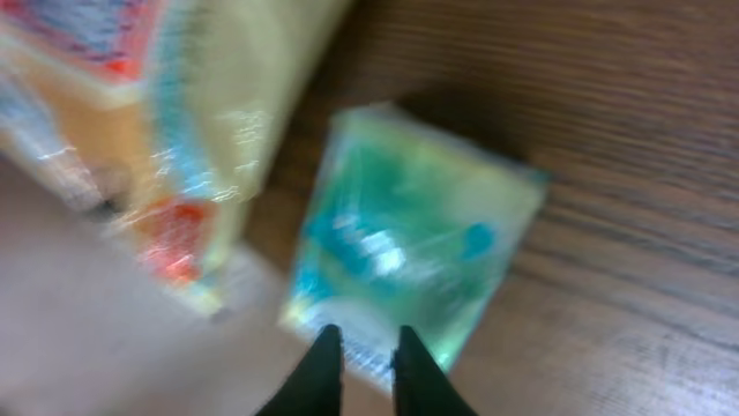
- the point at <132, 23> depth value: 110 millimetres
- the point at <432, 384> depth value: 64 millimetres
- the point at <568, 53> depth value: 96 millimetres
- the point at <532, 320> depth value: 116 millimetres
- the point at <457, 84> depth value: 109 millimetres
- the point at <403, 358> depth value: 75 millimetres
